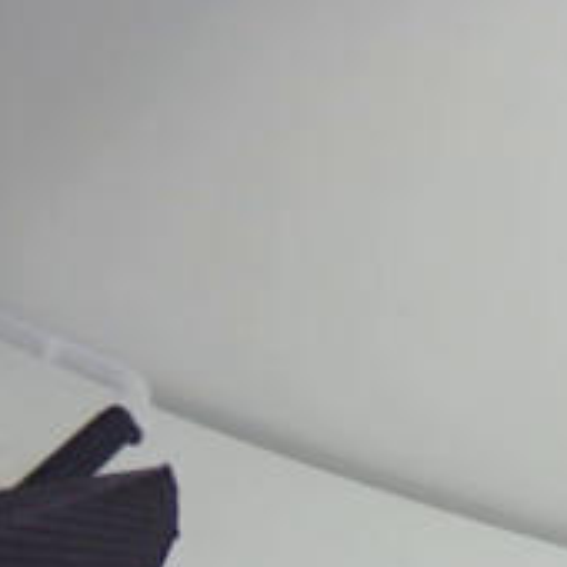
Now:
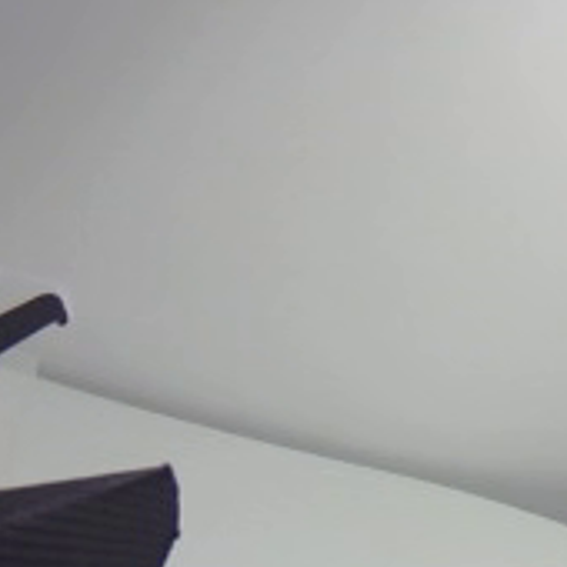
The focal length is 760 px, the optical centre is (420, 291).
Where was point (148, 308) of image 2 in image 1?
[275, 333]
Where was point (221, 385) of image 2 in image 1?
[361, 429]
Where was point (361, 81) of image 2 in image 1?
[562, 68]
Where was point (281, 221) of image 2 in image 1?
[449, 242]
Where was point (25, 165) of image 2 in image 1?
[124, 149]
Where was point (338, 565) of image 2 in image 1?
out of view
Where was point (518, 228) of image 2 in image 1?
out of view
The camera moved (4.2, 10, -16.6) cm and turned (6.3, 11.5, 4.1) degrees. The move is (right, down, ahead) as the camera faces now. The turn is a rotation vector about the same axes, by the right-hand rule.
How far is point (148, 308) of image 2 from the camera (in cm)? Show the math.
Match in image 1: (275, 333)
Lens distortion: too large to triangulate
Depth by eye ≈ 76.3 cm
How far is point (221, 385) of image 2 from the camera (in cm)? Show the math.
Match in image 1: (361, 429)
Lens distortion: small
With the camera's turn undone = (361, 429) rotated by (-6.3, -11.5, -4.1) degrees = (213, 534)
Shift in y = 534 − 385 = 149 px
Pixels from centre = 534 − 291 = 243 px
Depth = (focal length × move down − pixels from centre × move ahead) ÷ shift = (760 × 10 − 243 × (-16.6)) ÷ 149 = (7600 − (-4033.8)) ÷ 149 = 11633.8 ÷ 149 = 78.1 cm
